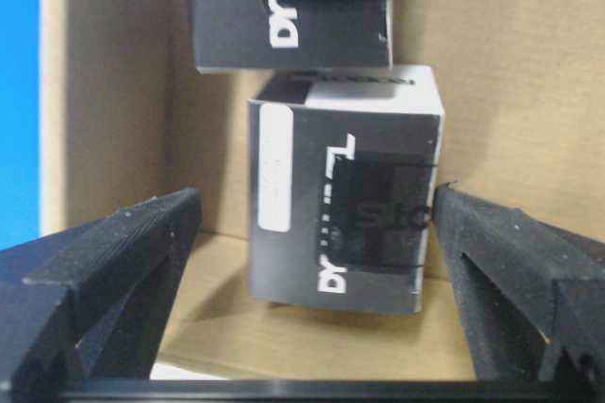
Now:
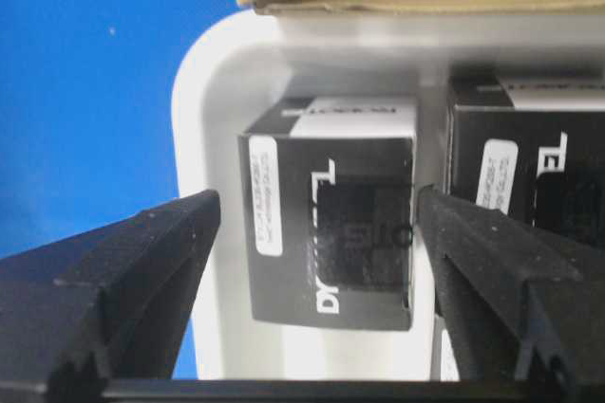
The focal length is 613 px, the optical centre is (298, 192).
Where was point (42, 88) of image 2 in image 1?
out of view
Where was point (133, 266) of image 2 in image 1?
on the gripper
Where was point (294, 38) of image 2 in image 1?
hidden
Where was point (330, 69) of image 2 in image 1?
hidden
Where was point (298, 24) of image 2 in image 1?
hidden
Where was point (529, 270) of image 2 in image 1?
on the gripper
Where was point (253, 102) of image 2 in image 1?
hidden
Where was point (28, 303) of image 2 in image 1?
on the gripper
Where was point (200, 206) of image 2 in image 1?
on the gripper
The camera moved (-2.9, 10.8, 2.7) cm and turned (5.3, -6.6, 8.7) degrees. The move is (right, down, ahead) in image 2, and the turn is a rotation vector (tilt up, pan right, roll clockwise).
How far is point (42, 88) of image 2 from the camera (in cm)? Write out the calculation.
Match in image 1: out of view, so can't triangulate
Estimated depth ≈ 23.7 cm
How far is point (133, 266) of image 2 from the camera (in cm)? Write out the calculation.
Match in image 1: it moves with the camera, so can't triangulate
Estimated depth ≈ 10.0 cm
